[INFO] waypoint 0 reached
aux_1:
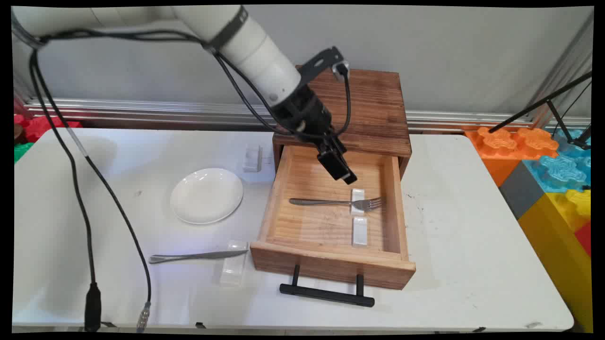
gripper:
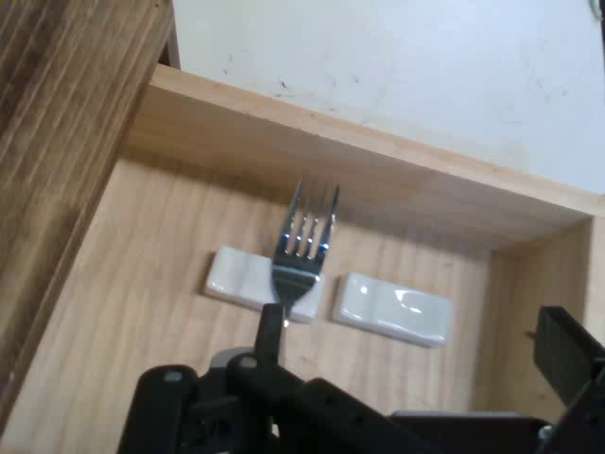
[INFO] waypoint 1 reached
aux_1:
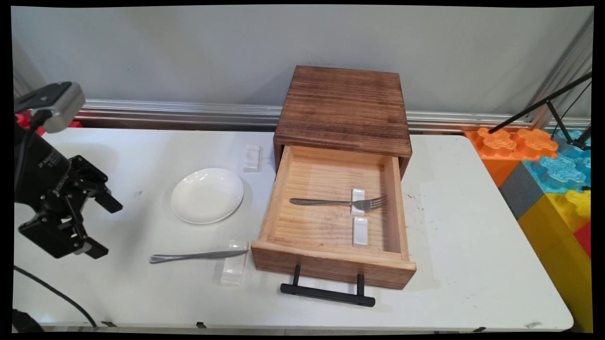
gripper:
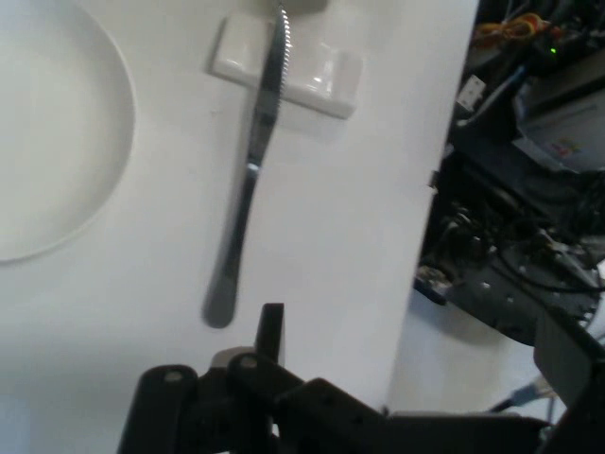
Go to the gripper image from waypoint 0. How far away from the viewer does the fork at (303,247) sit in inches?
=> Relative to the camera, the fork at (303,247) sits at a depth of 15.4 in.
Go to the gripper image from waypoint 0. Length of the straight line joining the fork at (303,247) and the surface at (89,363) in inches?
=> The distance separating the fork at (303,247) and the surface at (89,363) is roughly 6.1 in.
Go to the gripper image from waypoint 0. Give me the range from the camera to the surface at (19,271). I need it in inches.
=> The camera is separated from the surface at (19,271) by 10.3 in.
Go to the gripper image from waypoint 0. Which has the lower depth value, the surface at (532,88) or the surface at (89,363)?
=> Of the surface at (532,88) and the surface at (89,363), the shallower in depth is the surface at (89,363).
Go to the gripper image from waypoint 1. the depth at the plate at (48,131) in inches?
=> The estimated depth of the plate at (48,131) from the camera is 14.8 in.
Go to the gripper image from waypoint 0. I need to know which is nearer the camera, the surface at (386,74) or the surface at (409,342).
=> Depth-wise, of the surface at (386,74) and the surface at (409,342), the nearer is the surface at (409,342).
